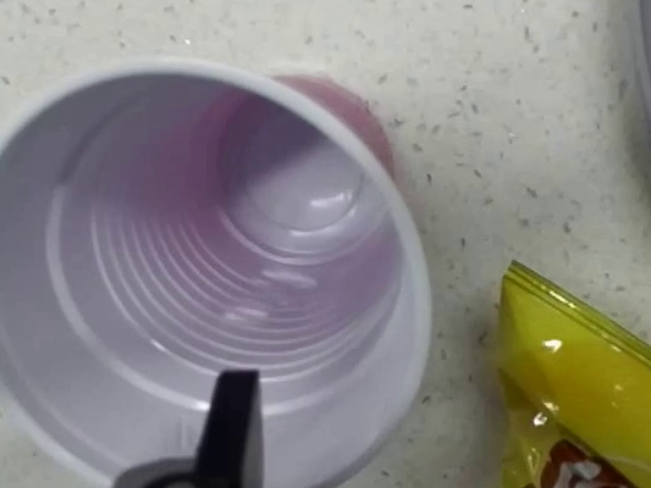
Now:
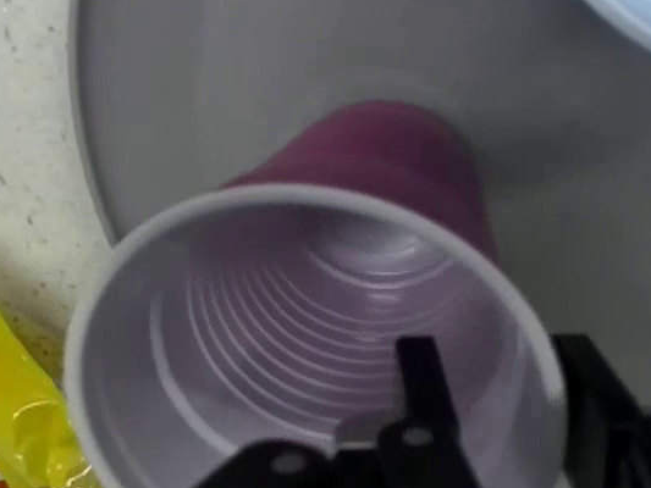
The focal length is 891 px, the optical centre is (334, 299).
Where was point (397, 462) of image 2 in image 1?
on the gripper
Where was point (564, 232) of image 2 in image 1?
out of view
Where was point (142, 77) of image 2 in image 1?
out of view
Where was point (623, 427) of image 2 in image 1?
on the gripper
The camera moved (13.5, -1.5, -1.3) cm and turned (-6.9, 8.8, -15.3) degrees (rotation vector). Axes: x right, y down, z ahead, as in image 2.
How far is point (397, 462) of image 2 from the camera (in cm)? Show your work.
Same point in image 1: it moves with the camera, so can't triangulate
Estimated depth ≈ 11.5 cm
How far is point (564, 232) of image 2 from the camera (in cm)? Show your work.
Same point in image 1: out of view, so can't triangulate
Estimated depth ≈ 26.6 cm
